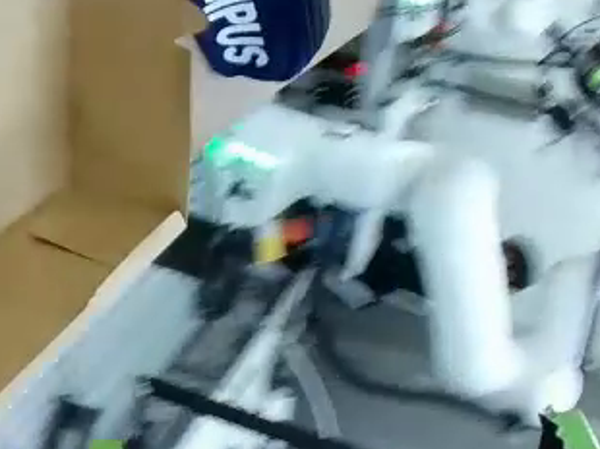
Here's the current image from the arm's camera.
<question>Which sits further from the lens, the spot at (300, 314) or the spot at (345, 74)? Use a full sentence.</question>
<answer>For the spot at (345, 74) versus the spot at (300, 314), the deeper object is the spot at (345, 74).</answer>
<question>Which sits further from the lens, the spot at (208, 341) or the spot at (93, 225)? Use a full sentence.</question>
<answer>For the spot at (93, 225) versus the spot at (208, 341), the deeper object is the spot at (208, 341).</answer>
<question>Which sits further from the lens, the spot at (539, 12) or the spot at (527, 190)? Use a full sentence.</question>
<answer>For the spot at (527, 190) versus the spot at (539, 12), the deeper object is the spot at (527, 190).</answer>
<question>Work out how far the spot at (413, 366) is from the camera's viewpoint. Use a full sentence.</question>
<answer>In this image, the depth of the spot at (413, 366) is roughly 4.14 m.</answer>
